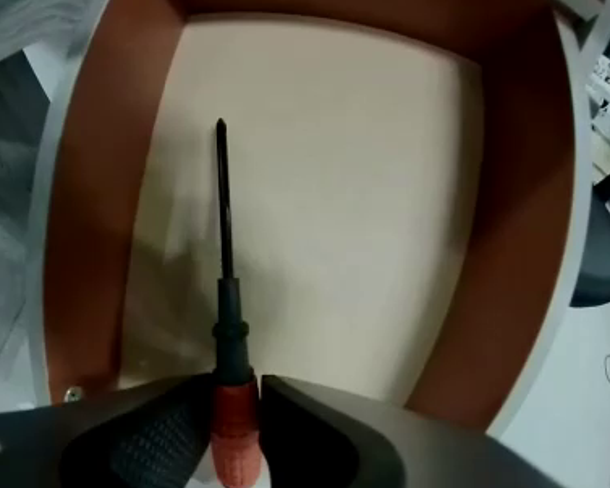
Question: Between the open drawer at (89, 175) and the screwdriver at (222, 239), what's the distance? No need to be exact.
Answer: 0.07 meters

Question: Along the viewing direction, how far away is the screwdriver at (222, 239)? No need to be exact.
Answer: 0.10 meters

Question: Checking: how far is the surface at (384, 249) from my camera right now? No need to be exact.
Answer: 0.10 meters

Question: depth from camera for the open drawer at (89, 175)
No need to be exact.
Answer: 0.08 meters

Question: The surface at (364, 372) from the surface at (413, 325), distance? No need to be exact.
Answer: 0.03 meters

